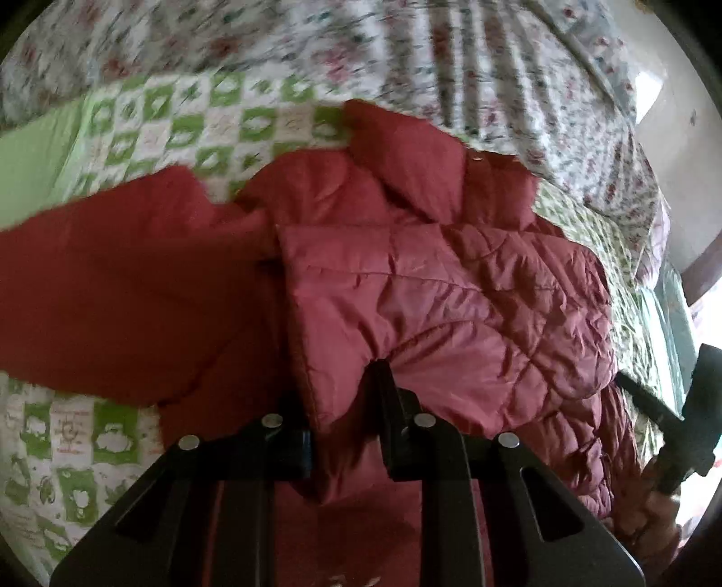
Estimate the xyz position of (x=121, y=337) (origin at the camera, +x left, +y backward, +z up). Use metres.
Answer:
(0.130, -0.120, -0.024)

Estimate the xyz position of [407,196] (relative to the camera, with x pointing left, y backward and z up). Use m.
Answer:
(-0.054, -0.238, 0.090)

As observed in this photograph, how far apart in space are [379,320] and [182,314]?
0.11 metres

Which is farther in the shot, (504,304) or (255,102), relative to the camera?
(255,102)

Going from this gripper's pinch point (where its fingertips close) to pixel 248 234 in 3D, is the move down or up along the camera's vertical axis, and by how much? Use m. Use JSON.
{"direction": "up", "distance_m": 0.073}

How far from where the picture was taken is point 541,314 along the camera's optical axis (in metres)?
0.17

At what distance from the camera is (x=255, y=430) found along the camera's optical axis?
0.241 ft

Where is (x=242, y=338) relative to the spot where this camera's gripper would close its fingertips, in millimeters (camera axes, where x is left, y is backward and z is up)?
(57, -13, 11)

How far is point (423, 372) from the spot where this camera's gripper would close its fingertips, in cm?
3.8

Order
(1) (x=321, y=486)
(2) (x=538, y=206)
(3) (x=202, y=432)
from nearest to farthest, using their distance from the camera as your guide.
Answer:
(1) (x=321, y=486) < (3) (x=202, y=432) < (2) (x=538, y=206)

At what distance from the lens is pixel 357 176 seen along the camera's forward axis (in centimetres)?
22.3

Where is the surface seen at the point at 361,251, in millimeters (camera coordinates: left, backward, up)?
(-6, -135, 22)

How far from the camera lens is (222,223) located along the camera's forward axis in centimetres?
15.9

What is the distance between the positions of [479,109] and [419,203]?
22.4 centimetres

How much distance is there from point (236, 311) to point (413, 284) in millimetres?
97

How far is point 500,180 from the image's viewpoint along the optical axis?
272mm

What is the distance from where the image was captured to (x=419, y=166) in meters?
0.24

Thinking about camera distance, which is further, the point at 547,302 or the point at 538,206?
the point at 538,206

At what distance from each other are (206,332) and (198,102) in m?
0.25

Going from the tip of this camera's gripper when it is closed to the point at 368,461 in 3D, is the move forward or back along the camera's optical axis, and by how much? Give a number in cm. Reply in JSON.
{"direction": "back", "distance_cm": 2.8}

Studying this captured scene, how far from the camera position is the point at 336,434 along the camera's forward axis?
0.10m

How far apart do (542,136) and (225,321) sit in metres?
0.53

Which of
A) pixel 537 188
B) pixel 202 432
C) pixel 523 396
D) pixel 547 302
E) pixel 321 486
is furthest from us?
pixel 537 188

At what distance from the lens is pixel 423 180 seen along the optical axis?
0.790ft

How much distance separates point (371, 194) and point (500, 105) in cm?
29.7

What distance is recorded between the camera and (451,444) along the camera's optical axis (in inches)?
2.53

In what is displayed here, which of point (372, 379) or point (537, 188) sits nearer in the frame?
point (372, 379)
